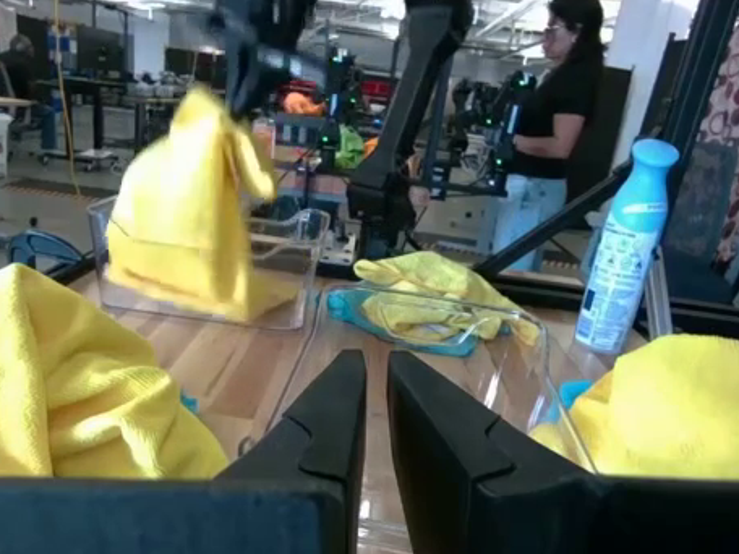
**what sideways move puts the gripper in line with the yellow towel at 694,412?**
The sideways correction needed to align the end effector with the yellow towel at 694,412 is 18.5 cm to the right.

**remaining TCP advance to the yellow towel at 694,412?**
In the pointing direction, the distance still to close between the jaws and the yellow towel at 694,412 is 14.6 cm.

